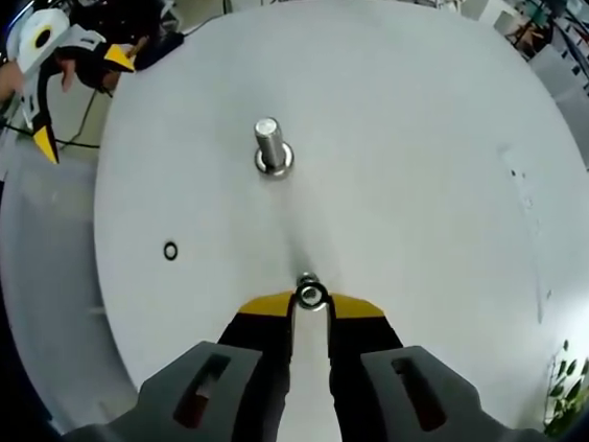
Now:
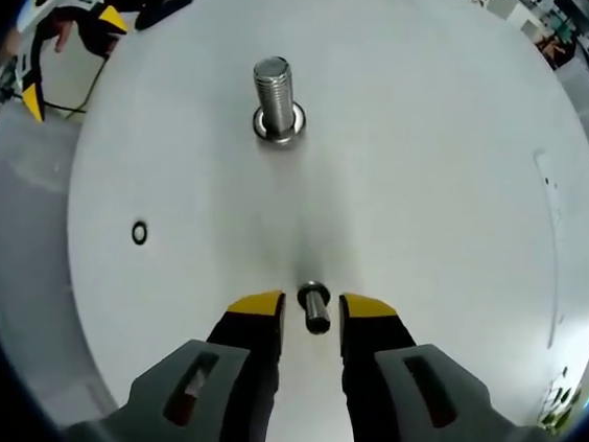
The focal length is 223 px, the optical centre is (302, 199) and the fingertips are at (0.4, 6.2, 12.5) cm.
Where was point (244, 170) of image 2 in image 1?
[250, 198]
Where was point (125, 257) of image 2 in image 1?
[158, 272]
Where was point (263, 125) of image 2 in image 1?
[262, 162]
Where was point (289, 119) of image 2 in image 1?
[282, 157]
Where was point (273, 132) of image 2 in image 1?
[270, 166]
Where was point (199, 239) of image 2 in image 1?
[220, 253]
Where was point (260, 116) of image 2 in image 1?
[259, 155]
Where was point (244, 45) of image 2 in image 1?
[237, 83]
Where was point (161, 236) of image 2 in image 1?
[189, 253]
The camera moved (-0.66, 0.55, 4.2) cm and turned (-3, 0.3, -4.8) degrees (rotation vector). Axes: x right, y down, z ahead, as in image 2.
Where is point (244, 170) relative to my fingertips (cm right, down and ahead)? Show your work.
Match in image 1: (250, 198)
Lens distortion: small
Corrected for the turn = (250, 198) rotated by (3, -0.3, 4.8) degrees = (249, 182)
Shift in y = 182 - 170 = 12 px
Pixels from centre = 182 - 199 = -17 px
Depth = (focal length * move down - pixels from centre * move ahead) / shift = (223 * 0.55 - (-17) * 4.2) / 12 = (122.65 - (-71.4)) / 12 = 194.05 / 12 = 16.2 cm
Right of the camera = (x - centre x) * depth / focal length = (244 - 302) * 16.2 / 223 = -4.2 cm
Down from the camera = (y - centre y) * depth / focal length = (170 - 199) * 16.2 / 223 = -2.1 cm
From the fingertips = (right, down, depth) - fingertips = (-4.2, -2.1, 16.2) - (0.4, 6.2, 12.5) = (-4.6, -8.3, 3.7) cm
Between the fingers? no
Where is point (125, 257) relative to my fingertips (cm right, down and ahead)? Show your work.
Match in image 1: (158, 272)
Lens distortion: too large to triangulate
Depth by eye ~ 13.7 cm
Right of the camera ~ -14.6 cm
Down from the camera ~ 4.8 cm
From the fingertips = (right, down, depth) - fingertips = (-14.6, 4.8, 13.7) - (0.4, 6.2, 12.5) = (-15.0, -1.4, 1.2) cm
Between the fingers? no
